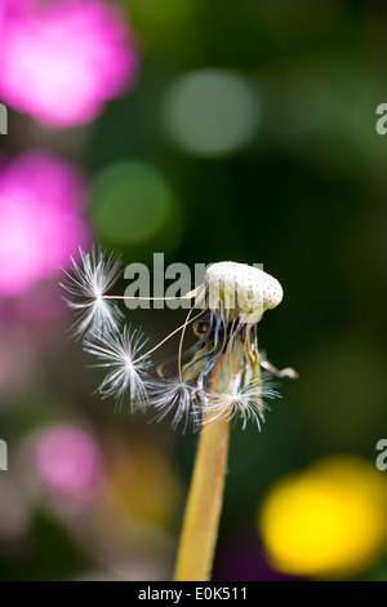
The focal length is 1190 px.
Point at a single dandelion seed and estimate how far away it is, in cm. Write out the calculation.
Position in the image: (93, 292)
Endpoints: (93, 248), (93, 332)
Size in pixels = 332 - 248 = 84 px
Real size ≈ 1.1 cm
Distance = focal length × real size / size in pixels = 1190 × 1.1 / 84 = 15.6 cm
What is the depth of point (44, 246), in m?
0.29
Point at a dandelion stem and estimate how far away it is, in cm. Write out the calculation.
Position in the image: (208, 483)
Endpoints: (190, 579), (239, 344)
Size in pixels = √((239 - 190)² + (579 - 344)²) = 240 px
Real size ≈ 3.0 cm
Distance = focal length × real size / size in pixels = 1190 × 3.0 / 240 = 14.9 cm
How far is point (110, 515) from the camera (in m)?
0.29
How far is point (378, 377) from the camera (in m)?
0.33
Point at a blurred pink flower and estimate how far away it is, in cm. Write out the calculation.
Position in the image: (69, 462)
Endpoints: (53, 426), (85, 501)
Size in pixels = √((85 - 53)² + (501 - 426)²) = 82 px
Real size ≈ 2.0 cm
Distance = focal length × real size / size in pixels = 1190 × 2.0 / 82 = 29.0 cm
